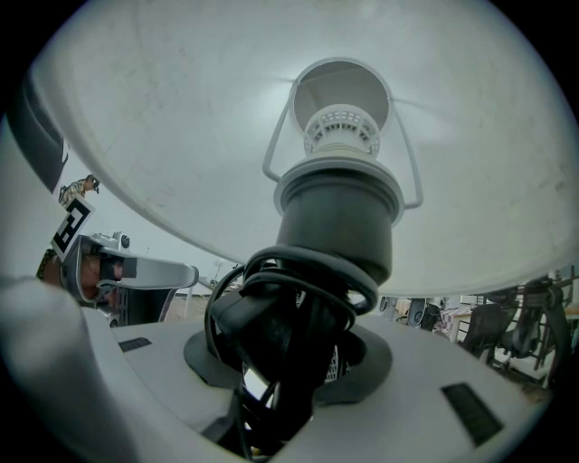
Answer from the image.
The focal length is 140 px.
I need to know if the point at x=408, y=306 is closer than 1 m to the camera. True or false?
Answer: false
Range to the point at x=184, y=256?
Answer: 2.64 m or so.
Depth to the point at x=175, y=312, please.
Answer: That's 1.67 m.
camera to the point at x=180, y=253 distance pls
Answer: The point at x=180, y=253 sits about 2.57 m away.
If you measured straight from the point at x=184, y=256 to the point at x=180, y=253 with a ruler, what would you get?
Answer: Around 0.11 m, point to point.
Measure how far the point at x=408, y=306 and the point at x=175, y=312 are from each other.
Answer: Approximately 4.74 m.
